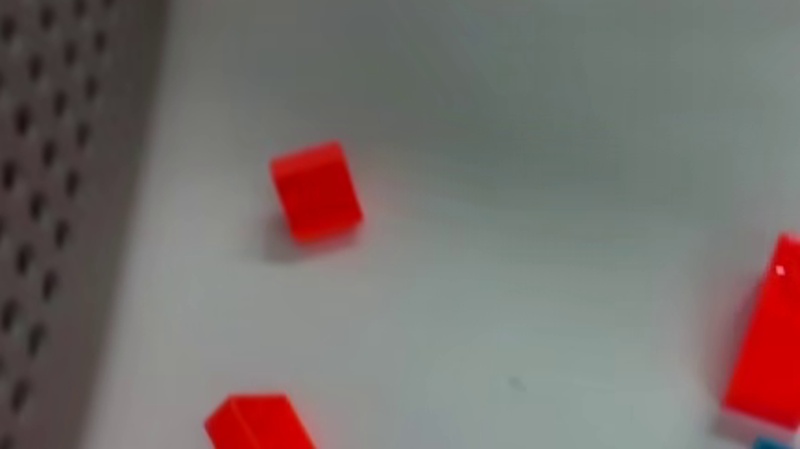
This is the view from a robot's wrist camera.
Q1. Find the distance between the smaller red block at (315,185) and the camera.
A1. 23.3cm.

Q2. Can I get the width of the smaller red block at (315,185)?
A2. 1.5cm.

